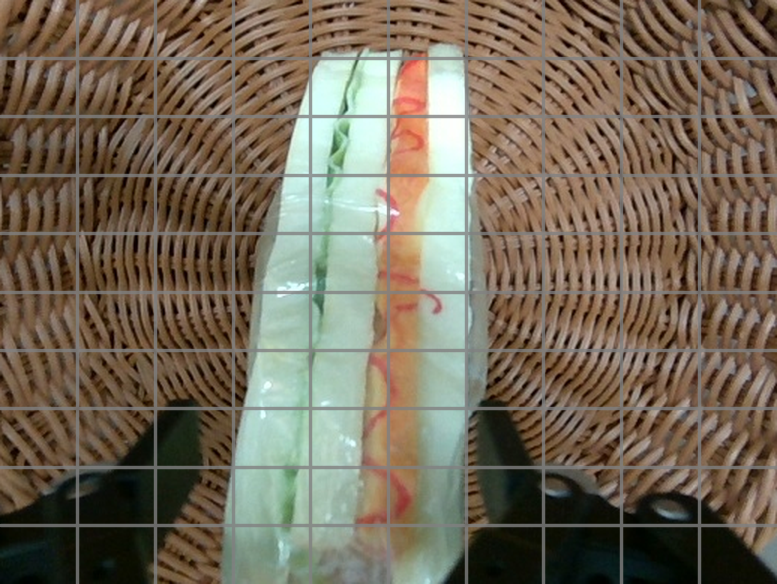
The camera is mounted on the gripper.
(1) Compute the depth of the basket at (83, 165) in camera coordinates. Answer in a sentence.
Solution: I'd estimate 20.5 cm.
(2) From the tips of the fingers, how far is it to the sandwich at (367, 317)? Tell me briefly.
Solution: 4.7 cm in a straight line.
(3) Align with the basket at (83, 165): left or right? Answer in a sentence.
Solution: That's left.
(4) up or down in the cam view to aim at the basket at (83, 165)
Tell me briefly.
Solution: Up in the wrist-cam view.
